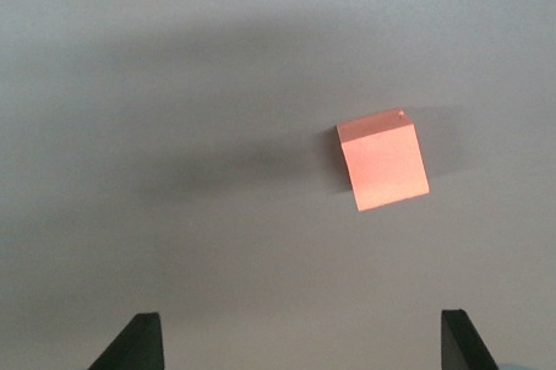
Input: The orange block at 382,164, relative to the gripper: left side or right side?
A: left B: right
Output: B
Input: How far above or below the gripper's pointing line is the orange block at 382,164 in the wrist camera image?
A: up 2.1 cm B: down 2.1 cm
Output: A
